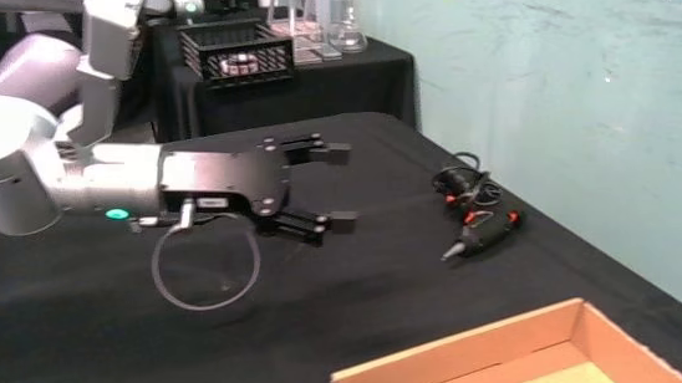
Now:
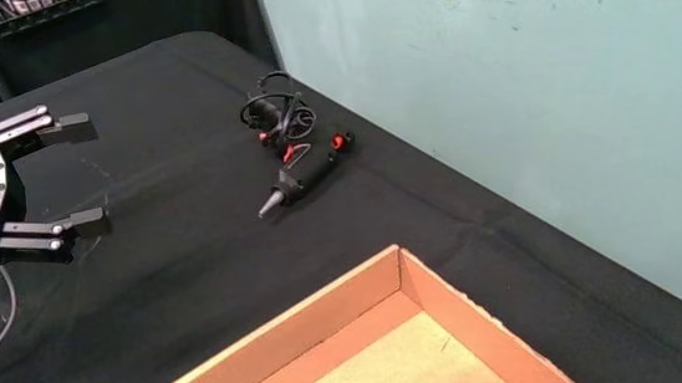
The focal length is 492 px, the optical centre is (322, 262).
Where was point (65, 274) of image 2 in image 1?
[273, 267]
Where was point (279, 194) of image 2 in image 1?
[461, 245]
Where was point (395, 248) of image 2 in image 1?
[578, 300]
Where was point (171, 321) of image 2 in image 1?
[364, 321]
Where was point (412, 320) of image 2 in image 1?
[580, 366]
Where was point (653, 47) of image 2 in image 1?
out of view
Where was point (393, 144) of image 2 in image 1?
[559, 230]
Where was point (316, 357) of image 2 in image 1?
[493, 375]
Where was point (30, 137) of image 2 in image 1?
[302, 152]
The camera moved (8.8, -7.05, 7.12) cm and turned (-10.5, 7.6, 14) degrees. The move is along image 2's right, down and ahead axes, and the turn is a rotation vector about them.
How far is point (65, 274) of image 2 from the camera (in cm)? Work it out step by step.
In image 1: (273, 267)
Lens distortion: small
Corrected for the turn = (273, 267) rotated by (10.5, -7.6, -14) degrees = (197, 196)
Shift in x = 197 - 65 = 132 px
Pixels from centre = 197 - 322 = -125 px
Depth = (focal length × move right - pixels from centre × move ahead) / shift = (492 × 8.8 - (-125) × 7.12) / 132 = (4329.6 - (-890)) / 132 = 5219.6 / 132 = 39.5 cm
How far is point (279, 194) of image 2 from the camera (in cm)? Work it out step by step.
In image 1: (461, 245)
Lens distortion: small
Corrected for the turn = (461, 245) rotated by (10.5, -7.6, -14) degrees = (377, 130)
Shift in x = 377 - 279 = 98 px
Pixels from centre = 377 - 322 = 55 px
Depth = (focal length × move right - pixels from centre × move ahead) / shift = (492 × 8.8 - 55 × 7.12) / 98 = (4329.6 - 391.6) / 98 = 3938 / 98 = 40.2 cm
